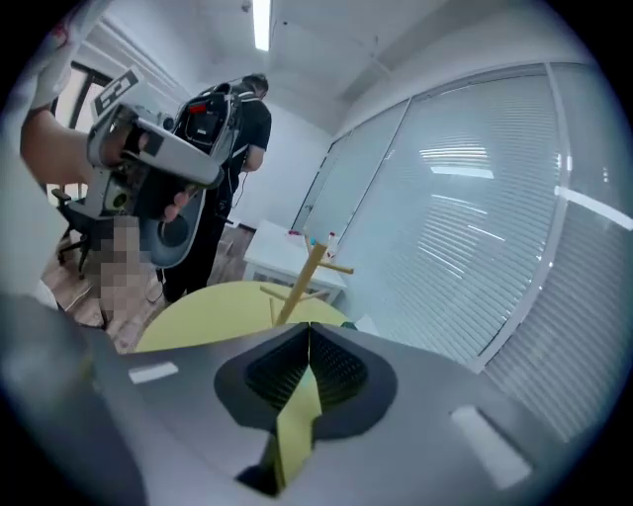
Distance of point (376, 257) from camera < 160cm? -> Yes
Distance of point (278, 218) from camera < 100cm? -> No
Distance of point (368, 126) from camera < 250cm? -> Yes
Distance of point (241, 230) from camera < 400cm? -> Yes
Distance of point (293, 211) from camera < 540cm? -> Yes
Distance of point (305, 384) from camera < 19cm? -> No
